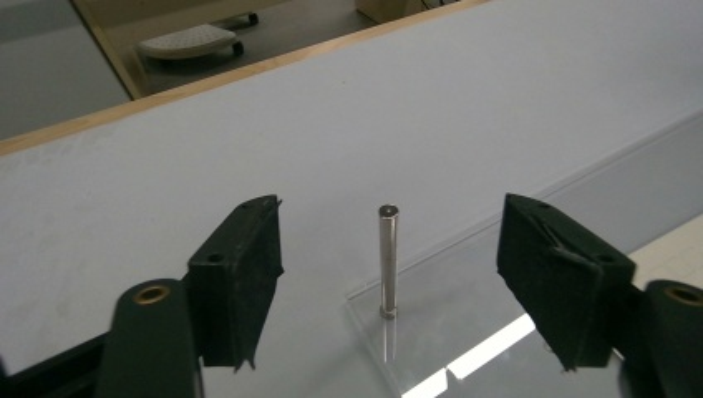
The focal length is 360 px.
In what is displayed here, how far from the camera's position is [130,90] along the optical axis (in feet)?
3.752

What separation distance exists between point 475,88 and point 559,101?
0.059 metres

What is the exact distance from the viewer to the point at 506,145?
228mm

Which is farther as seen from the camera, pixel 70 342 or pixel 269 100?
pixel 269 100

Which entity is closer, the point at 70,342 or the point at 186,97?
the point at 70,342

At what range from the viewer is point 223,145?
0.250 m

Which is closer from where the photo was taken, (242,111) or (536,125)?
(536,125)

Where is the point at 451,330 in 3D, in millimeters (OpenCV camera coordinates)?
(42, 56, 152)

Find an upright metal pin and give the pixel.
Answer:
(387, 274)

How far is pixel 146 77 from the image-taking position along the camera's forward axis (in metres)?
1.548

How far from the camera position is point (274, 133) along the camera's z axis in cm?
25.4

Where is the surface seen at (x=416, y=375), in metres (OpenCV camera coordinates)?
(0.026, 0.070, 0.141)

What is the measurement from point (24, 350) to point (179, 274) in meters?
0.070

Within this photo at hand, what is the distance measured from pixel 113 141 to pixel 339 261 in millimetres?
200

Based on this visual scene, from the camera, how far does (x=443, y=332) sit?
0.499 ft

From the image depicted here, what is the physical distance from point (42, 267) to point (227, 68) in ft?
5.041

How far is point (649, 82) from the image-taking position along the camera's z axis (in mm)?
261

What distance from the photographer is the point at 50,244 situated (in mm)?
200
